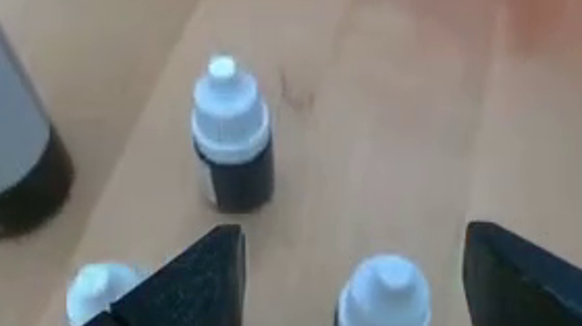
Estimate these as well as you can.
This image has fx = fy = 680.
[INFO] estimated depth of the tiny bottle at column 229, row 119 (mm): 145
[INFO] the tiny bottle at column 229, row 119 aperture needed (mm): 17
